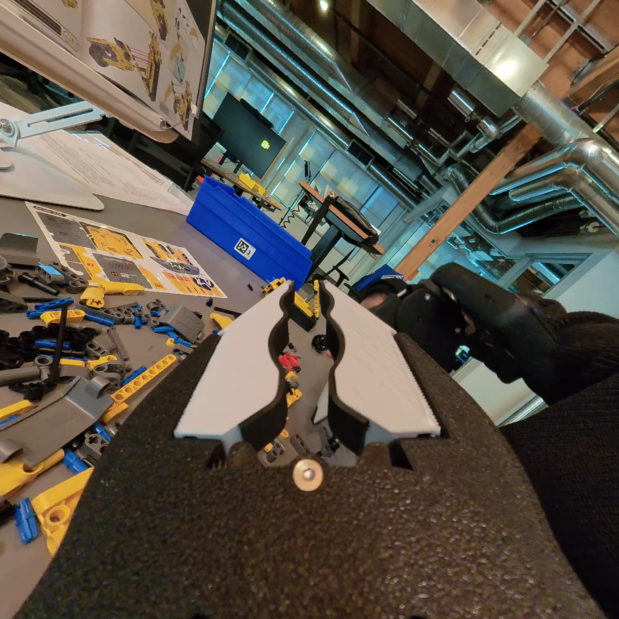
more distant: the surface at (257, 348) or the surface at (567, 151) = surface at (567, 151)
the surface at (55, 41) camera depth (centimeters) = 19.8
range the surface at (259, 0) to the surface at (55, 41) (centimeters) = 581.8
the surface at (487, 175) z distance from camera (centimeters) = 260.0
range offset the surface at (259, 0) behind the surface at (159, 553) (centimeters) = 386.9
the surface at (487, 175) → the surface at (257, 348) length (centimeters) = 337.5
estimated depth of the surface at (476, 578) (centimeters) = 4.0
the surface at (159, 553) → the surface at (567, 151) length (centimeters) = 299.9
